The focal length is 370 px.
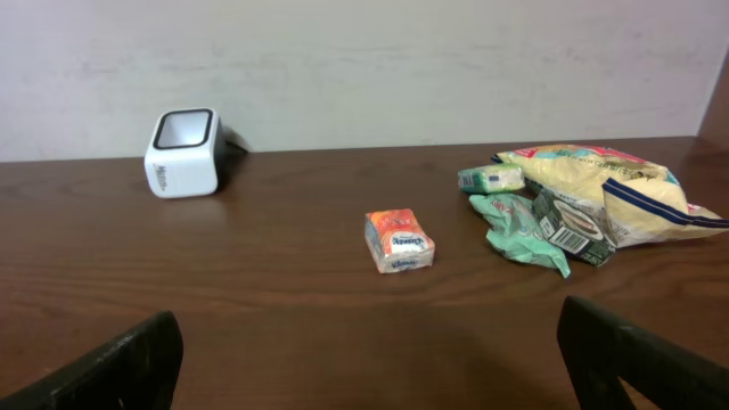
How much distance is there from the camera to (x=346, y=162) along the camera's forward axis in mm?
578

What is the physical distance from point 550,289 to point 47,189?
0.675 meters

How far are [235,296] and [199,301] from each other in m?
0.032

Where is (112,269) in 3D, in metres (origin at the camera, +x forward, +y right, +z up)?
(0.379, -0.258, -0.068)

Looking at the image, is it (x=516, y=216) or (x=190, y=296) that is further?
(x=516, y=216)

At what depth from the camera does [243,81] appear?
55.4 cm

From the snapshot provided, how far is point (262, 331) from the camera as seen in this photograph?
304mm

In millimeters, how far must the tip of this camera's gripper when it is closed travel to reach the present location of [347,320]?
225

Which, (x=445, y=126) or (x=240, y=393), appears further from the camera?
(x=445, y=126)

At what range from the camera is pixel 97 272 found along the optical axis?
1.230 ft

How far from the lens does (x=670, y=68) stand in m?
0.574

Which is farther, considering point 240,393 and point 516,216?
point 516,216

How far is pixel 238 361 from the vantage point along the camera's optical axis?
280mm

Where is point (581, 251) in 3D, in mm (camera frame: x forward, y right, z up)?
(350, 210, -46)

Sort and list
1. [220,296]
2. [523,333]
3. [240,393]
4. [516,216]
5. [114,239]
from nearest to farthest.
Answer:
[240,393], [523,333], [220,296], [516,216], [114,239]

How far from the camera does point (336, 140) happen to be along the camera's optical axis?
613 mm

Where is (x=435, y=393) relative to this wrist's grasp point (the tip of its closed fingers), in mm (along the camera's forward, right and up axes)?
(158, 51, -96)

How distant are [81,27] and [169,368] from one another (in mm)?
614

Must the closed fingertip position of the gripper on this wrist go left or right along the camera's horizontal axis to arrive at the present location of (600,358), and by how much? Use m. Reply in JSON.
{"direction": "right", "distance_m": 0.051}

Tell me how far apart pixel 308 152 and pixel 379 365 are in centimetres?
41.6

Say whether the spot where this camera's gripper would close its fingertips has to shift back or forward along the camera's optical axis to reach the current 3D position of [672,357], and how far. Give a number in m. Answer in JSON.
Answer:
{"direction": "back", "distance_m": 0.032}

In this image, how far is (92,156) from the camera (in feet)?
2.021

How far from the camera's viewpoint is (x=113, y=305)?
1.099ft

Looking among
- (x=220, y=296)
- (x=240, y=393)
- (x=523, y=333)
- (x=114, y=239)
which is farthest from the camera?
(x=114, y=239)

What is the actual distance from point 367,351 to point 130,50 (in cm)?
53.2

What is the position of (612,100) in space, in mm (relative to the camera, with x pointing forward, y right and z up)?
(597, 409, 167)

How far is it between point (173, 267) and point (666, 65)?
752 mm
